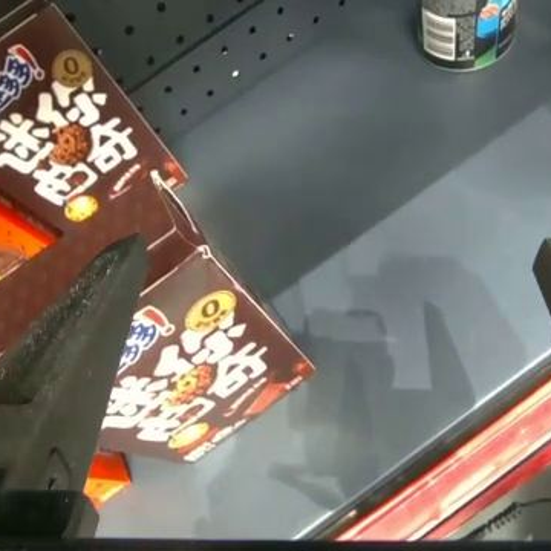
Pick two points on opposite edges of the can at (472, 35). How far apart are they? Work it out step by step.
True span ≈ 6.1 cm
Edge pixels: (420, 35), (513, 35)
Span in the image = 513 − 420 = 93 px
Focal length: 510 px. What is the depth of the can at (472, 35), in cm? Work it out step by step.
Depth = focal length × true span ÷ span in the image = 510 × 6.1 ÷ 93 = 33.5 cm
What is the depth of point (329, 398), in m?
0.283
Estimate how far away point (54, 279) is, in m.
0.165
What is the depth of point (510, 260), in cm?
28.9
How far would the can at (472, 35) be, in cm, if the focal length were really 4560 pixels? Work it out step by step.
Depth = focal length × true span ÷ span in the image = 4560 × 6.1 ÷ 93 = 299.1 cm
